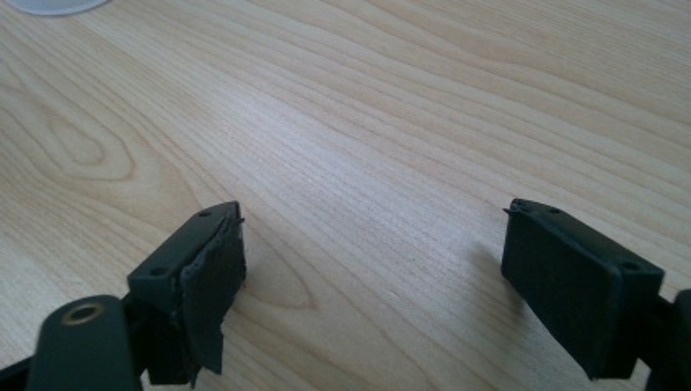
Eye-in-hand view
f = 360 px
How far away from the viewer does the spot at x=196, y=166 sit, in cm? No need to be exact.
That's 12 cm.

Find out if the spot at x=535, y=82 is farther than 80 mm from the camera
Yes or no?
Yes

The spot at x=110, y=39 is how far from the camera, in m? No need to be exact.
That's 0.16 m.

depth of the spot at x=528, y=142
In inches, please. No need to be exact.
Around 5 in.

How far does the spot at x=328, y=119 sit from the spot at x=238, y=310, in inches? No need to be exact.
Roughly 3 in.

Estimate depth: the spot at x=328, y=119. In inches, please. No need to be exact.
Roughly 5 in.

